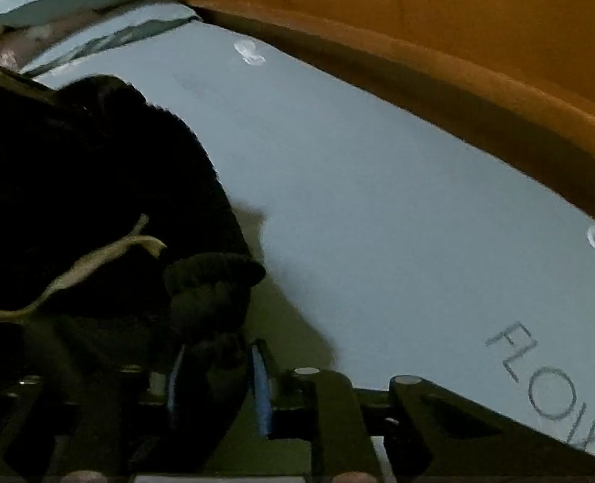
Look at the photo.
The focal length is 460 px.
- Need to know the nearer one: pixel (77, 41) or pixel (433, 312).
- Should be pixel (433, 312).
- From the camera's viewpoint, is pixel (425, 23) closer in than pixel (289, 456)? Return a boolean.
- false
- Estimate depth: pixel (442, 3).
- 336 millimetres, roughly.
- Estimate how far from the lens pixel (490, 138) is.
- Somewhere near 344 millimetres.
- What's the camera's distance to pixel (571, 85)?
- Its depth is about 258 millimetres.
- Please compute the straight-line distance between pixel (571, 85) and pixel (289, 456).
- About 282 millimetres, straight-line.
